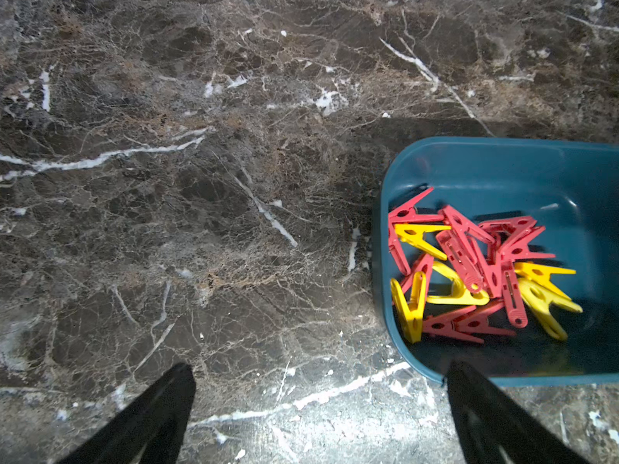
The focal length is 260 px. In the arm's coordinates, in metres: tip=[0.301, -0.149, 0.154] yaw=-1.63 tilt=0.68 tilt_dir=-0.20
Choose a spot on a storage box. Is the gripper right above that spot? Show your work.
Storage box: pixel (535, 177)
Where the gripper would land: (299, 319)
Error right in the image ≈ 0.228 m
Error up in the image ≈ 0.125 m
Image right, in the arm's axes = (cos(yaw), sin(yaw)) = (cos(-1.63), sin(-1.63)) = (-0.059, -0.998)
Image up, in the arm's axes = (-sin(yaw), cos(yaw)) = (0.998, -0.059)
Move = error right * image right + error up * image up = 0.228 * (-0.059, -0.998) + 0.125 * (0.998, -0.059) = (0.111, -0.235) m
Target = tip + move = (0.301, -0.149) + (0.111, -0.235) = (0.412, -0.384) m
Distance to move = sqrt(0.111^2 + (-0.235)^2) = 0.260 m
Lined up (within 0.02 m)? 0.260 >= 0.02, so no
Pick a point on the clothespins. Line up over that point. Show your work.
Clothespins: pixel (474, 268)
Where the gripper would land: (299, 319)
Error right in the image ≈ 0.157 m
Error up in the image ≈ 0.041 m
Image right, in the arm's axes = (cos(yaw), sin(yaw)) = (cos(-1.63), sin(-1.63)) = (-0.059, -0.998)
Image up, in the arm's axes = (-sin(yaw), cos(yaw)) = (0.998, -0.059)
Move = error right * image right + error up * image up = 0.157 * (-0.059, -0.998) + 0.041 * (0.998, -0.059) = (0.032, -0.159) m
Target = tip + move = (0.301, -0.149) + (0.032, -0.159) = (0.333, -0.308) m
Distance to move = sqrt(0.032^2 + (-0.159)^2) = 0.162 m
Lined up before the move (within 0.02 m)? 0.162 >= 0.02, so no
